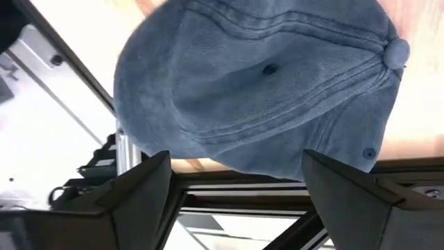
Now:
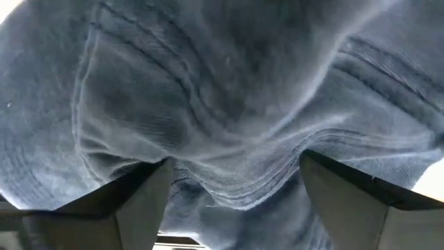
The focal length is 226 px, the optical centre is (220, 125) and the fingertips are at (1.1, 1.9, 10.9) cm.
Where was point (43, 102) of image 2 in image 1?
[157, 50]
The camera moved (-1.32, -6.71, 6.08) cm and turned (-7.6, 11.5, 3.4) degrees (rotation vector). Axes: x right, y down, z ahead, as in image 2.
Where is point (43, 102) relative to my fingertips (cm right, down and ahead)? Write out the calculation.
Same point in image 1: (157, 50)
Lens distortion: small
With the camera's turn undone = (157, 50) rotated by (7.6, -11.5, -3.4) degrees = (93, 13)
Disparity in y = 13 − 102 = -89 px
Pixels from centre = 13 − 125 = -112 px
Depth = (focal length × move down − pixels from centre × move ahead) ÷ disparity = (226 × (-6.71) − (-112) × 6.08) ÷ (-89) = (-1516.46 − (-680.96)) ÷ (-89) = -835.5 ÷ (-89) = 9.4 cm
Right of the camera = (x − centre x) × depth ÷ focal length = (43 − 220) × 9.4 ÷ 226 = -7.4 cm
Down from the camera = (y − centre y) × depth ÷ focal length = (102 − 125) × 9.4 ÷ 226 = -1.0 cm
From the fingertips = (right, down, depth) − fingertips = (-7.4, -1.0, 9.4) − (1.1, 1.9, 10.9) = (-8.5, -2.9, -1.5) cm
If I closed now, would that point be between the fingertips? no
